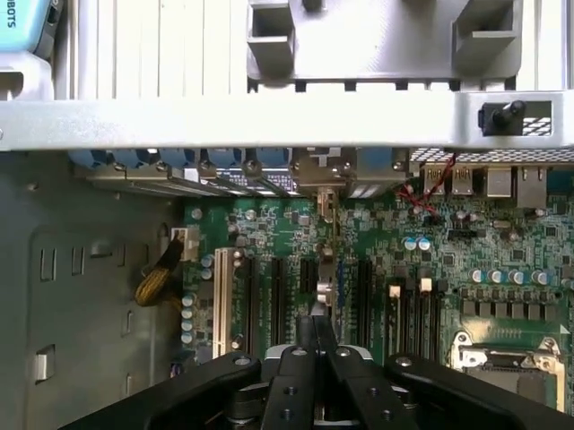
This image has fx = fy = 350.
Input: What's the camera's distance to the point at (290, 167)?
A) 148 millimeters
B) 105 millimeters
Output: A
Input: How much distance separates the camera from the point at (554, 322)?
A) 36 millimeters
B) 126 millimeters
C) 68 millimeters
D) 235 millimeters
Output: D
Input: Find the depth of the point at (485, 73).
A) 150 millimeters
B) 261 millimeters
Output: B
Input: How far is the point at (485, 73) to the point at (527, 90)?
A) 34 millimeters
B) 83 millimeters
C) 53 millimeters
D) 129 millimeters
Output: A
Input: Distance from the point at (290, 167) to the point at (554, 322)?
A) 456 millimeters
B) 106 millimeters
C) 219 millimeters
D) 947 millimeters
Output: C
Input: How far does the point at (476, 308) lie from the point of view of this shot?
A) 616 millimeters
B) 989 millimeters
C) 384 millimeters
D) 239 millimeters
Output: D
